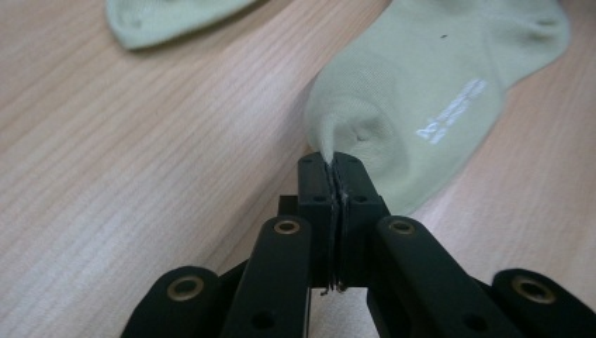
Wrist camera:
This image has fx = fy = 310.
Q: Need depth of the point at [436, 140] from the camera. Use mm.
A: 130
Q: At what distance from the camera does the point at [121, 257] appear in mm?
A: 110
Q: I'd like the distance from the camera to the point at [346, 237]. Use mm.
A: 77
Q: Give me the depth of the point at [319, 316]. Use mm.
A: 110
